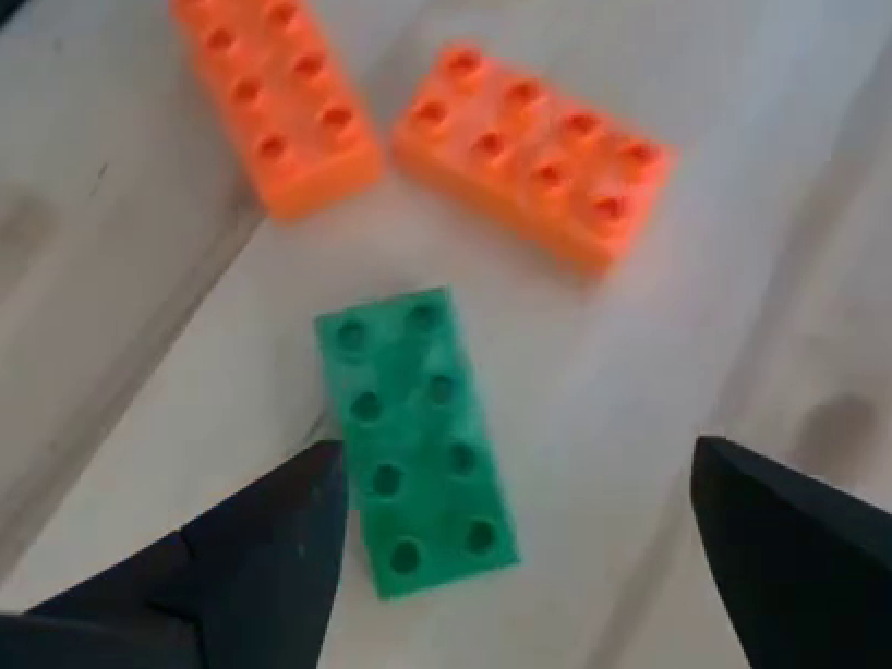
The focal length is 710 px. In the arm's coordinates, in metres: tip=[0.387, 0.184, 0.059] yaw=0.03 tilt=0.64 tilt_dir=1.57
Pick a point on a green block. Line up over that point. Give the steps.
Green block: pixel (415, 443)
Spot straight below the gripper: (501, 491)
Offset right in the picture: about -0.020 m
Offset up in the picture: about 0.011 m
Picture right, in the arm's axes = (cos(yaw), sin(yaw)) = (cos(0.03), sin(0.03)) = (1.000, 0.030)
Picture up, in the arm's axes = (-sin(yaw), cos(yaw)) = (-0.030, 1.000)
Move = offset right * picture right + offset up * picture up = -0.020 * (1.000, 0.030) + 0.011 * (-0.030, 1.000) = (-0.020, 0.010) m
New position = tip + move = (0.387, 0.184) + (-0.020, 0.010) = (0.367, 0.194) m
Length of the move = sqrt((-0.020)^2 + 0.010^2) = 0.022 m
Lined up to begin with (within 0.02 m)? 0.022 >= 0.02, so no
